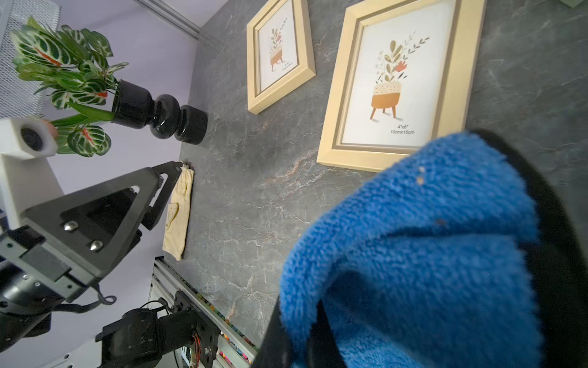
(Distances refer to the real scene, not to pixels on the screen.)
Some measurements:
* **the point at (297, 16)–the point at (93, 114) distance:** 16.8 in
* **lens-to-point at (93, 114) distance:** 15.9 in
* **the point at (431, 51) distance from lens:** 8.1 in
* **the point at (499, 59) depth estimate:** 7.0 in
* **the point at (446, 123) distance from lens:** 7.4 in
